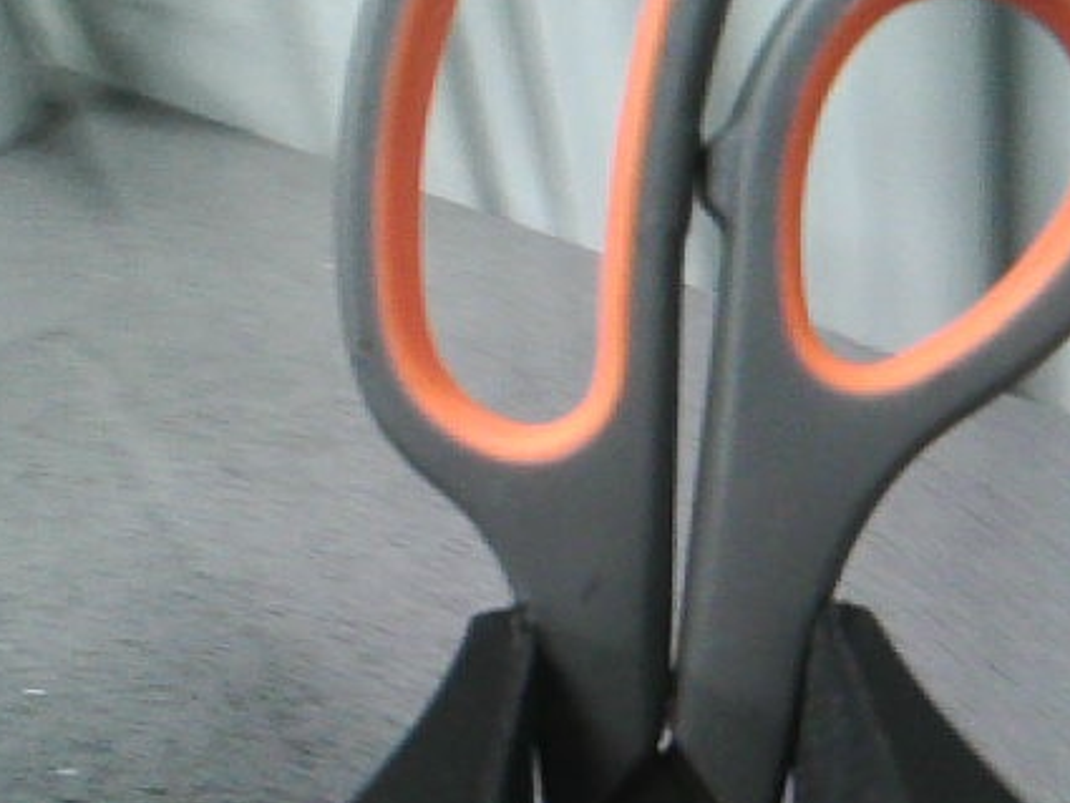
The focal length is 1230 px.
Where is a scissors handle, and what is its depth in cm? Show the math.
Position in the image: (567, 497)
Opposite edges: (340, 283), (675, 319)
Span in the image = sqrt((675 - 340)^2 + (319 - 283)^2) = 337 px
Physical span ≈ 2.8 cm
Depth = focal length * physical span / span in the image = 1230 * 2.8 / 337 = 10.2 cm
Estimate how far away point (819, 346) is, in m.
0.10
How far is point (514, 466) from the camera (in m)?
0.10
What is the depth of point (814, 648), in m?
0.10
